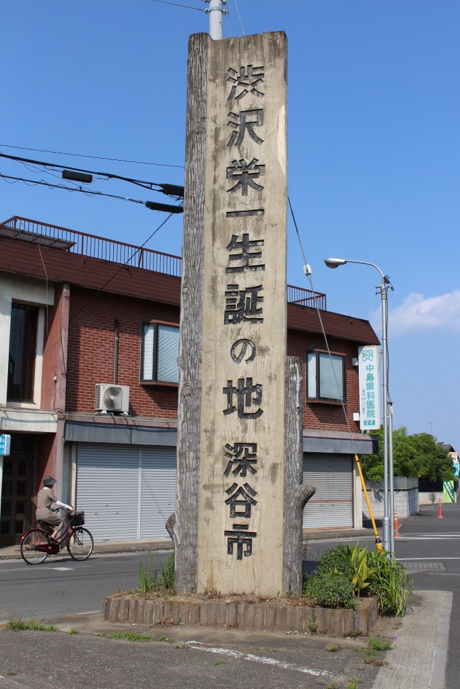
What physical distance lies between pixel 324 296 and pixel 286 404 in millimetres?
20613

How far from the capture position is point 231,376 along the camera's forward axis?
350 inches

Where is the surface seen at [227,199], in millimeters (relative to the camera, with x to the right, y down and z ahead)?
(-26, -1853, 9344)

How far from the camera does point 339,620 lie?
25.1 ft

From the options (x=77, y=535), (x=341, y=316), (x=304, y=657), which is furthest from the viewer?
(x=341, y=316)

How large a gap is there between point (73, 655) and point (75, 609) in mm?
3355

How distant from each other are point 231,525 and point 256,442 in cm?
101

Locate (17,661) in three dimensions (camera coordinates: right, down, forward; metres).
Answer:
(-1.88, 2.79, 6.45)

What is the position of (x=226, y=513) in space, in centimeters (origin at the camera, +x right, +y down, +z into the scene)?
(-4, 200, 862)

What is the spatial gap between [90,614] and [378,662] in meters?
3.79

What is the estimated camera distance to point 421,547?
21.4m

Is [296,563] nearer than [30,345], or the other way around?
[296,563]

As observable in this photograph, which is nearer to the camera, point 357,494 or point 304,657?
point 304,657

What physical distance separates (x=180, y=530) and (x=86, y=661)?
98.1 inches

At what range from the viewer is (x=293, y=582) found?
829 cm

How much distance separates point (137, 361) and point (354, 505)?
1146 centimetres

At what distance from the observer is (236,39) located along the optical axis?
962cm

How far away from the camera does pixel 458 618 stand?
964 cm

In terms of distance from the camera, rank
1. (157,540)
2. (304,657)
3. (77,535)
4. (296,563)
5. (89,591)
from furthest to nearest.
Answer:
(157,540) → (77,535) → (89,591) → (296,563) → (304,657)

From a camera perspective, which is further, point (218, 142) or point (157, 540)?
point (157, 540)

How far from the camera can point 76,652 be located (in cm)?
679

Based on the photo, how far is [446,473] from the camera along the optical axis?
224 feet

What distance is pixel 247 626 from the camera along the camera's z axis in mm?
7805
